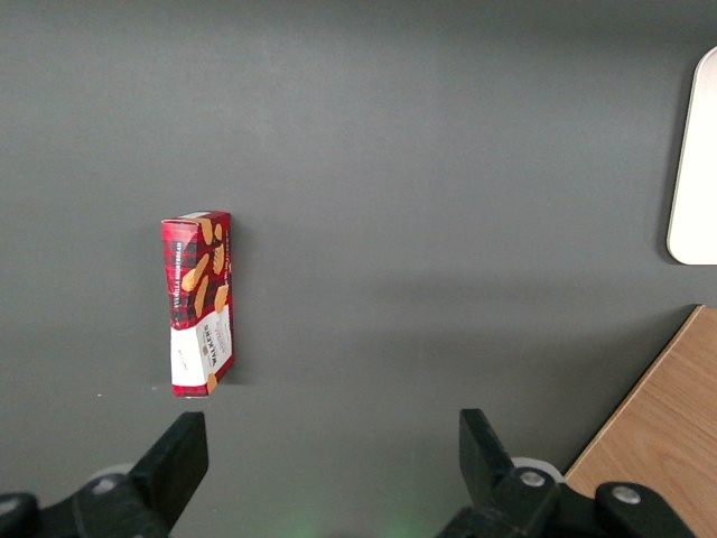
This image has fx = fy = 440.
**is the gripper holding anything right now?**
No, there's nothing between the fingers.

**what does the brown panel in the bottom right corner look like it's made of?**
Wood or wood-effect board

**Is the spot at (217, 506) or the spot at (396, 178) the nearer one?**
the spot at (396, 178)

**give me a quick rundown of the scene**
A red and white snack box sits on a plain grey surface, left of centre. Part of a pale, round-cornered object shows at the upper right, with a wood-grain panel below it. Two black gripper fingers reach in from the bottom edge.

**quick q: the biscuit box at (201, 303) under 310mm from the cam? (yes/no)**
no

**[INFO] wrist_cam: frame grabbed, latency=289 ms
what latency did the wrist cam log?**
289 ms

